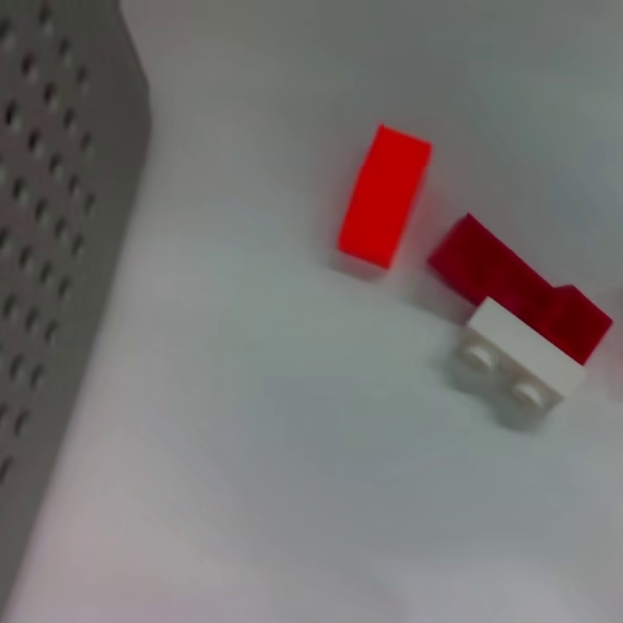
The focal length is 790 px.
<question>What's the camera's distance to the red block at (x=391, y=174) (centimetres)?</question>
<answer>21.1 centimetres</answer>
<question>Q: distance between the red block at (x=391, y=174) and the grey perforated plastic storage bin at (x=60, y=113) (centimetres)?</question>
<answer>8.4 centimetres</answer>
